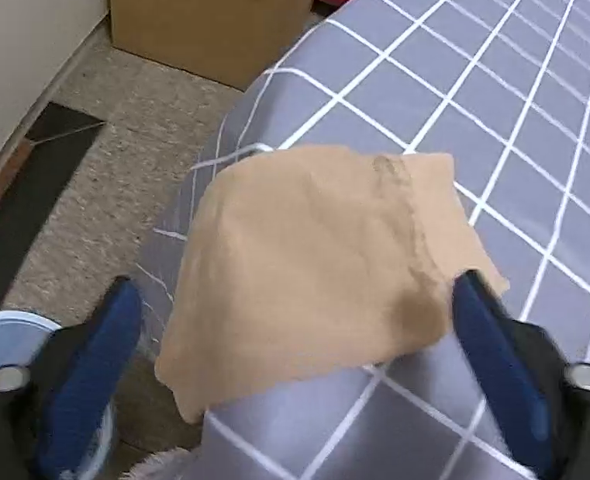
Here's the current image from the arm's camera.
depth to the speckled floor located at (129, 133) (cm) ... 102.2
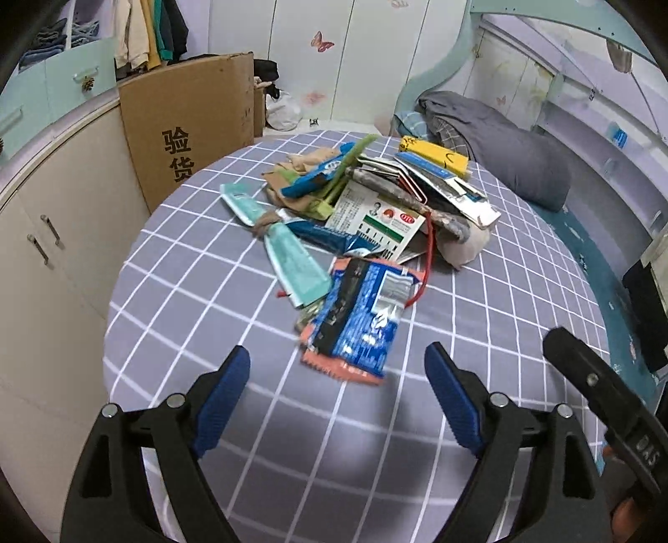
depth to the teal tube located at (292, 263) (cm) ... 19.0
